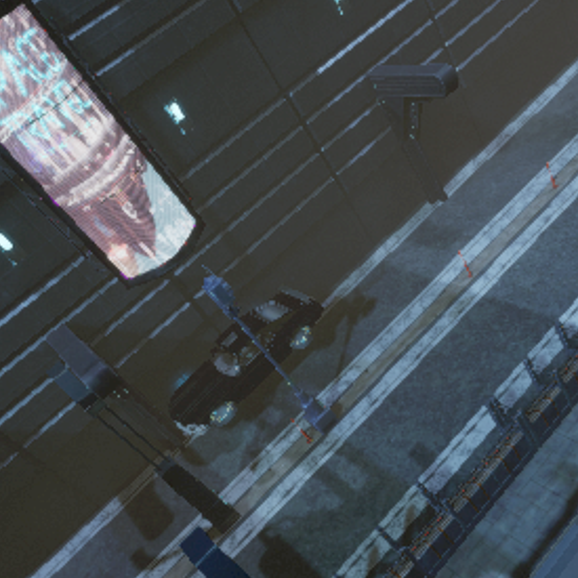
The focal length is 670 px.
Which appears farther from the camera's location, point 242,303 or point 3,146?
point 242,303

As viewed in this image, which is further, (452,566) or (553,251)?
(553,251)

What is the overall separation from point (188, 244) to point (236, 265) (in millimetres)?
2337

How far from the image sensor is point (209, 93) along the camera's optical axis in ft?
65.8

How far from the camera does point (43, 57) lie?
1794 cm

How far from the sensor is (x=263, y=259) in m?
21.6

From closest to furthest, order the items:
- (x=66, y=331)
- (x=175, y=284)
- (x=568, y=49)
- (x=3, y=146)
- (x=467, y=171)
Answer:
(x=3, y=146)
(x=66, y=331)
(x=175, y=284)
(x=467, y=171)
(x=568, y=49)

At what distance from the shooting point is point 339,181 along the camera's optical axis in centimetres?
2247

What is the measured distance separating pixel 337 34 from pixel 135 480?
1476 cm

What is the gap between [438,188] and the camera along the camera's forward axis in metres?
23.4

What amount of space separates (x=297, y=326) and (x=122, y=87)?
7532 millimetres

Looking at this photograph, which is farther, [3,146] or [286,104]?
[286,104]

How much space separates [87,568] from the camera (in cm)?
1925

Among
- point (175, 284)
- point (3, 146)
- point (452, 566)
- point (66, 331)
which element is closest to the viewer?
point (452, 566)

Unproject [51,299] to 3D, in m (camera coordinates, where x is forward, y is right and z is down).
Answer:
(19.07, -5.80, 0.41)

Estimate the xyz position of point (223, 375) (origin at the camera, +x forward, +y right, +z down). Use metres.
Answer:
(19.73, -1.67, 2.52)

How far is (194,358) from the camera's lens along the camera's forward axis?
21468mm

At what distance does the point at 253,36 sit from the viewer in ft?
66.6

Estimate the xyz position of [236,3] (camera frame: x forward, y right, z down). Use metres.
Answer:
(19.73, -1.15, -7.59)

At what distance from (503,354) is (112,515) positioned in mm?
12181

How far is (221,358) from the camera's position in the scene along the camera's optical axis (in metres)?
20.5

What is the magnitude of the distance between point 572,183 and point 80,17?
1409cm

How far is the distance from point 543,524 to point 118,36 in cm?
1532
